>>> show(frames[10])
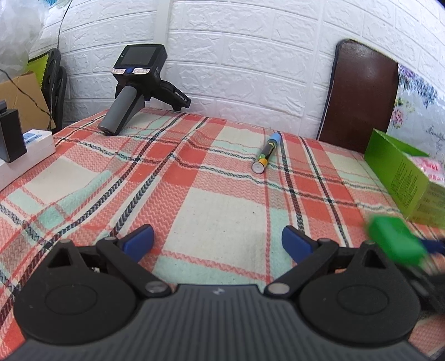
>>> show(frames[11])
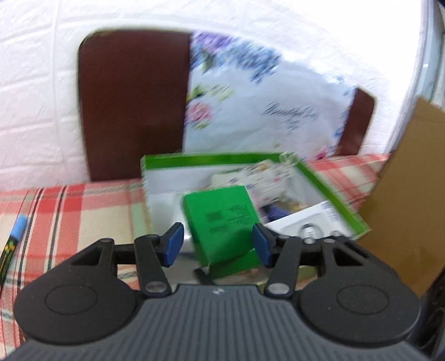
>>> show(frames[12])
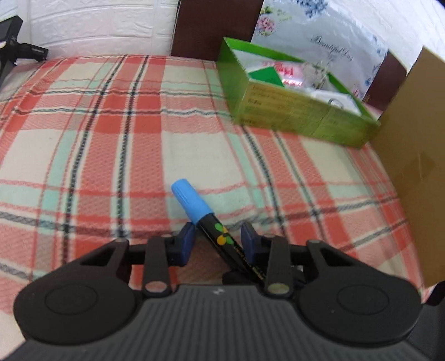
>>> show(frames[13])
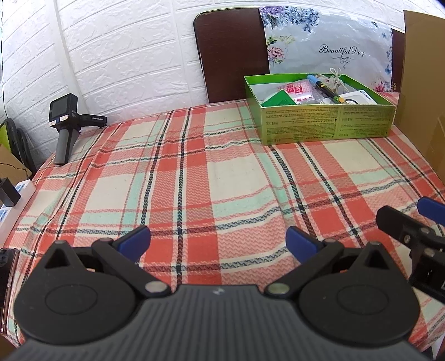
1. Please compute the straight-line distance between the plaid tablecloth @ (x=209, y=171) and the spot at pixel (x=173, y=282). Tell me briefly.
About 16.5cm.
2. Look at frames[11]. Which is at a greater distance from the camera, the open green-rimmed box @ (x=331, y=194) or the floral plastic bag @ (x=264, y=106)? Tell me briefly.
The floral plastic bag.
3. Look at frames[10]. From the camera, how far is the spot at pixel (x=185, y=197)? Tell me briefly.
About 18.9cm from the camera.
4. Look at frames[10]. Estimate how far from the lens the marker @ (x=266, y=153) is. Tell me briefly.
Around 26.7cm.
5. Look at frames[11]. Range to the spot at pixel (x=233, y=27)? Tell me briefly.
Approximately 27.9cm.
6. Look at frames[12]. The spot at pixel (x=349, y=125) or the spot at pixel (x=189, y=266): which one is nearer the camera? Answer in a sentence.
The spot at pixel (x=189, y=266) sits closer.
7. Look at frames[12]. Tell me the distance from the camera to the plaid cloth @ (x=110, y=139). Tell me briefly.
Depth: 20.3cm.
